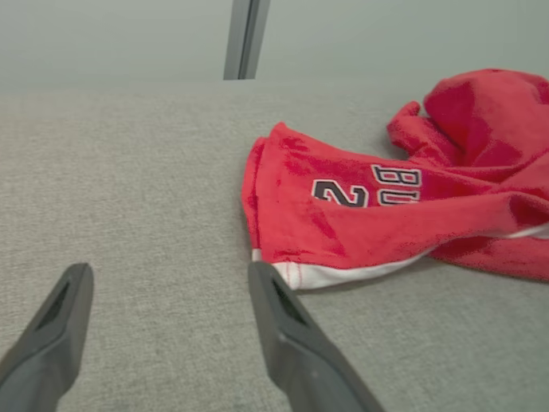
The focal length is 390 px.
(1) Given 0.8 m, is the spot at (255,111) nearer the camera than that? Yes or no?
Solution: Yes.
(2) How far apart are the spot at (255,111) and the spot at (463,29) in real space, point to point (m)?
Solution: 0.674
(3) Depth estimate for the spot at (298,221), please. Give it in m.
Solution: 0.211
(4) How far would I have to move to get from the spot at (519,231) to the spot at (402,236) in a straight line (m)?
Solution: 0.075
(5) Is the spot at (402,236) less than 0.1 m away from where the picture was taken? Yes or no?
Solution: No.
